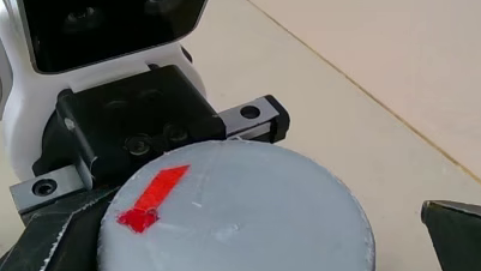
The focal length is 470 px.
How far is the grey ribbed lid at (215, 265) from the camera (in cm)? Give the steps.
Actual size ≈ 4.7 cm
Opposite edges: (100, 265), (373, 265)
Size in pixels = 373 - 100 = 273 px
Distance from the camera = focal length × actual size / size in pixels = 470 × 4.7 / 273 = 8.1 cm
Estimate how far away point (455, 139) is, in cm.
36.2
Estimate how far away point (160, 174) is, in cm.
9.6
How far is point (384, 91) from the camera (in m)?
0.41
